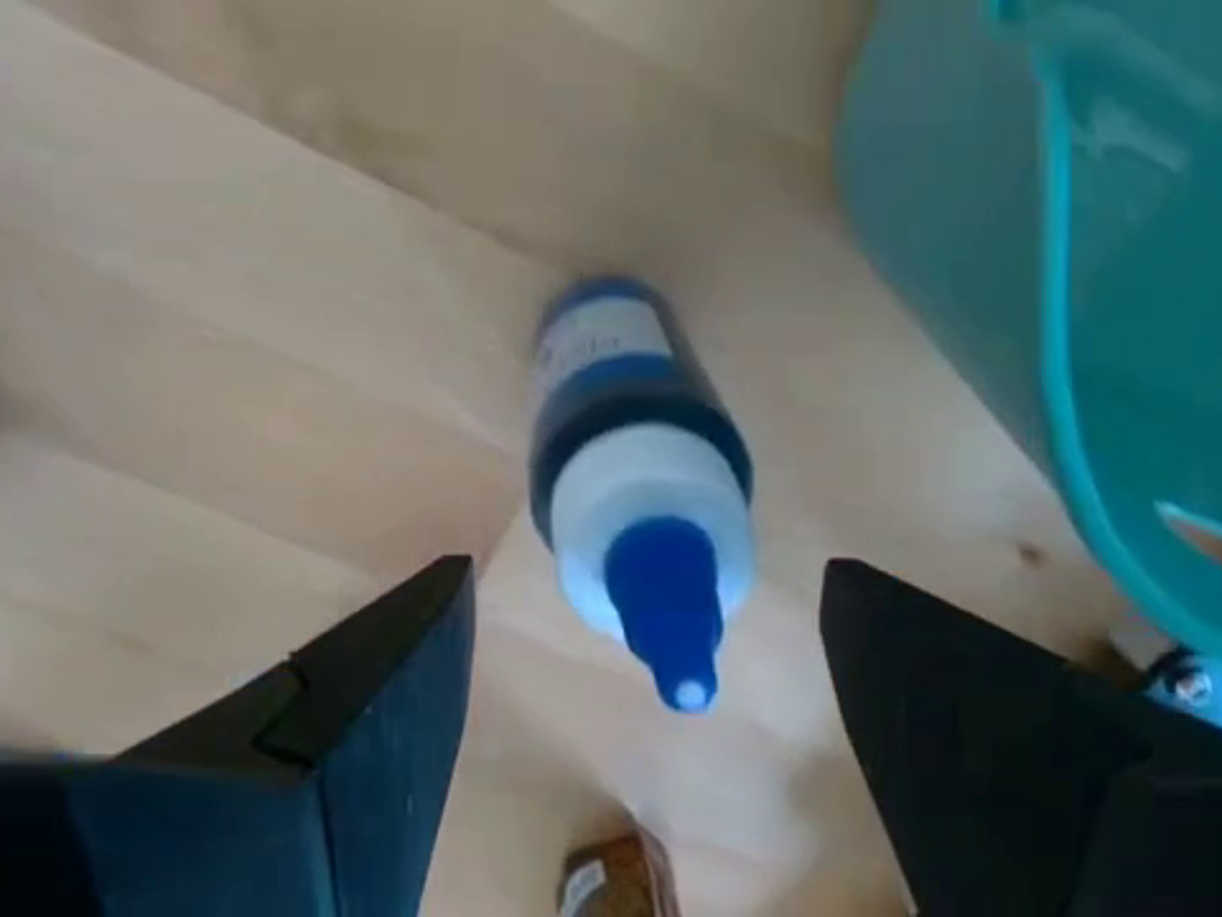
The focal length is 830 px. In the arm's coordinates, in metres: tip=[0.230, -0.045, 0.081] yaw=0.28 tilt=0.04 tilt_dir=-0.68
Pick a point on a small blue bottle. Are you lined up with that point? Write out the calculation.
Small blue bottle: pixel (642, 467)
Where the gripper would land: (658, 596)
Error right in the picture ≈ -0.003 m
Error up in the picture ≈ 0.016 m
Picture right, in the arm's axes = (cos(yaw), sin(yaw)) = (cos(0.28), sin(0.28)) = (0.961, 0.276)
Picture up, in the arm's axes = (-sin(yaw), cos(yaw)) = (-0.276, 0.961)
Move = error right * picture right + error up * picture up = -0.003 * (0.961, 0.276) + 0.016 * (-0.276, 0.961) = (-0.007, 0.015) m
Goal = tip + move = (0.230, -0.045) + (-0.007, 0.015) = (0.223, -0.030) m
Length of the move = sqrt((-0.007)^2 + 0.015^2) = 0.017 m
Lined up (within 0.02 m)? 0.017 < 0.02, so yes
